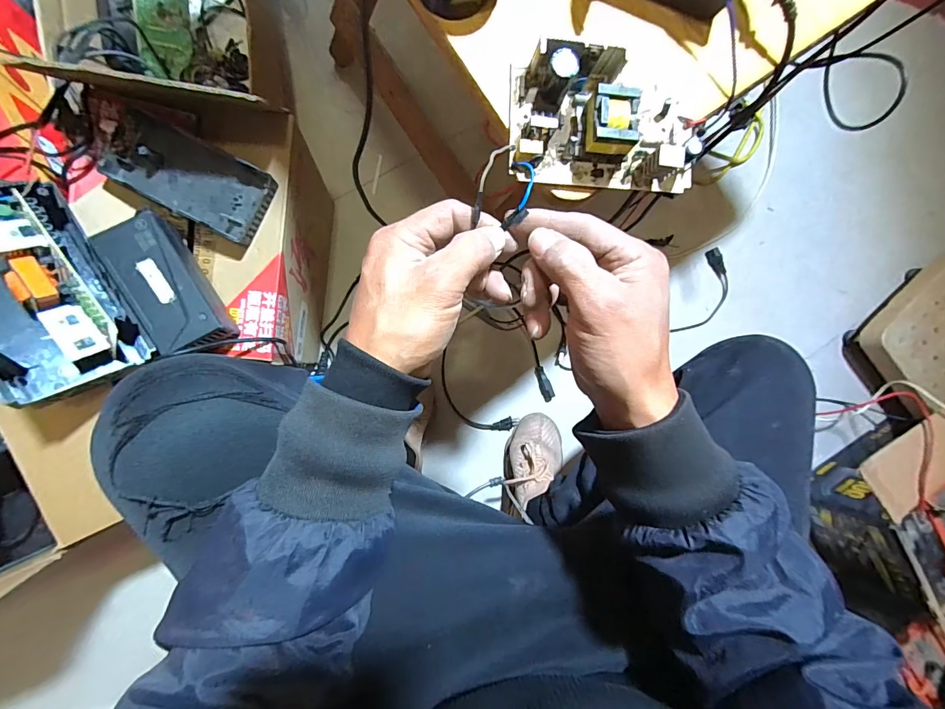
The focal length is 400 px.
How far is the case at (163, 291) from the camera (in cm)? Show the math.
Opposite edges: (133, 216), (215, 348)
Physical size ≈ 17.8 cm
Size in the image = sqrt((215 - 133)^2 + (348 - 216)^2) = 155 px
Depth = focal length * physical size / size in the image = 400 * 17.8 / 155 = 45.9 cm
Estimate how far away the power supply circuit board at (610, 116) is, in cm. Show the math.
Opposite edges: (508, 128), (689, 128)
Physical size ≈ 11.4 cm
Size in the image = 689 - 508 = 181 px
Depth = focal length * physical size / size in the image = 400 * 11.4 / 181 = 25.2 cm
